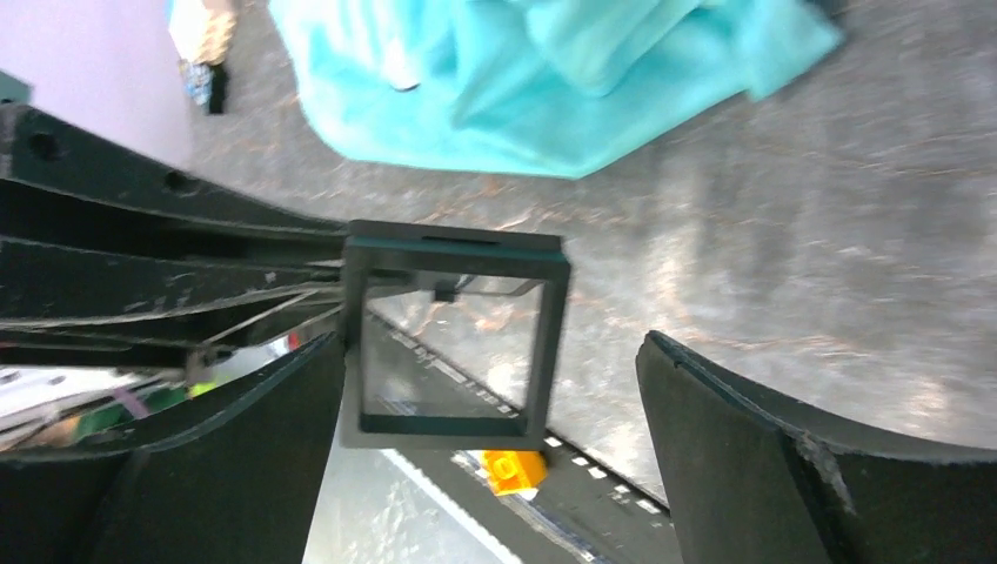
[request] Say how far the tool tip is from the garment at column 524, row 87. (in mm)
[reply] 156 millimetres
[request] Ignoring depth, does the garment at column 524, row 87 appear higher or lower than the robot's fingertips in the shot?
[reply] higher
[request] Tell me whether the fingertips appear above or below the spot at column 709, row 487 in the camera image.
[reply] above
